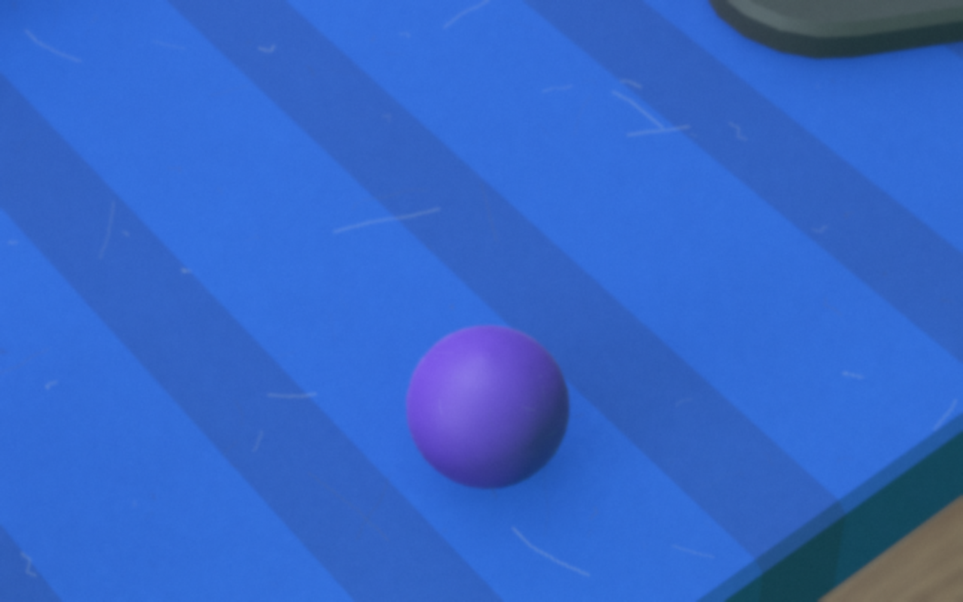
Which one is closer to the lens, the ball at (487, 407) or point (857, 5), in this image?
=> In the depth comparison of the ball at (487, 407) and point (857, 5), the closer one is the ball at (487, 407).
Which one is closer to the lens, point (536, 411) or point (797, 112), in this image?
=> In the depth comparison of point (536, 411) and point (797, 112), the closer one is point (536, 411).
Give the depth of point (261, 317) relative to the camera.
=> The image puts point (261, 317) at a depth of 16.6 in.
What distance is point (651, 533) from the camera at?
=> The estimated depth of point (651, 533) from the camera is 15.3 in.
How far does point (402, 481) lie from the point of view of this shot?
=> The distance between the lens and point (402, 481) is 15.6 in.
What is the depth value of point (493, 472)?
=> The camera is separated from point (493, 472) by 15.0 in.
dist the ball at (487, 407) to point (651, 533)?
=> The distance from the ball at (487, 407) to point (651, 533) is 1.5 in.
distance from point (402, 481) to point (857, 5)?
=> Point (857, 5) lies at a distance from point (402, 481) of about 5.6 in.
